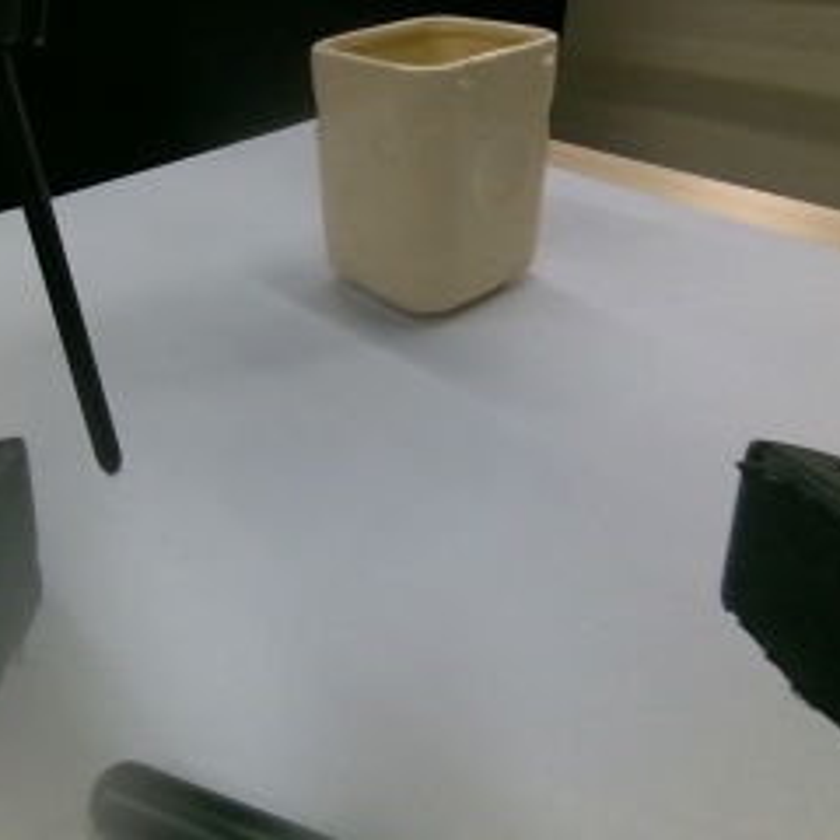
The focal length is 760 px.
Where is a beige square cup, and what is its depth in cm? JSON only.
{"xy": [432, 82], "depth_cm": 27.9}
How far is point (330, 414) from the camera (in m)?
0.29
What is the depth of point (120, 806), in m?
0.17
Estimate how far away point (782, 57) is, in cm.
125.0
